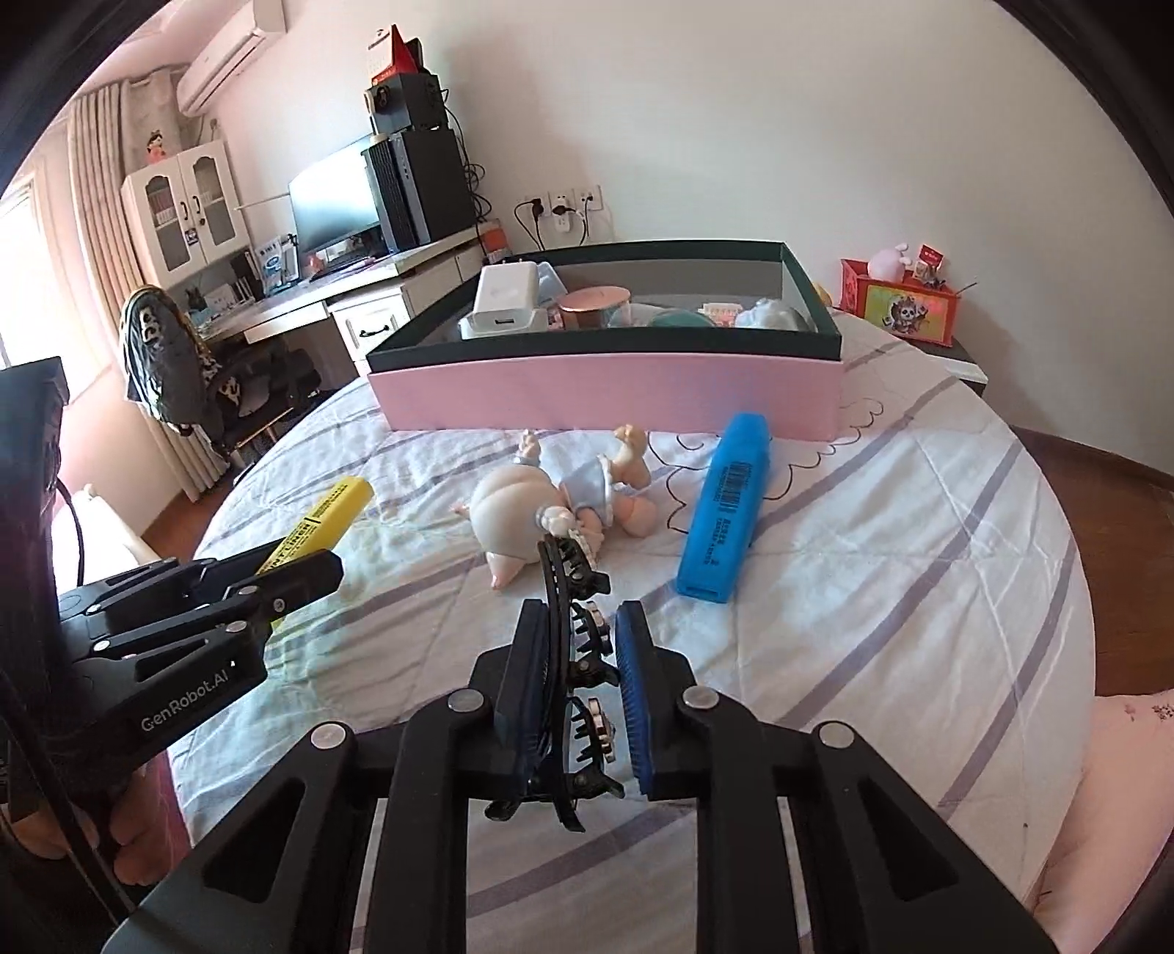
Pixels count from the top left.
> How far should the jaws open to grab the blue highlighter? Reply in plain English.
Just about 2.4 centimeters.
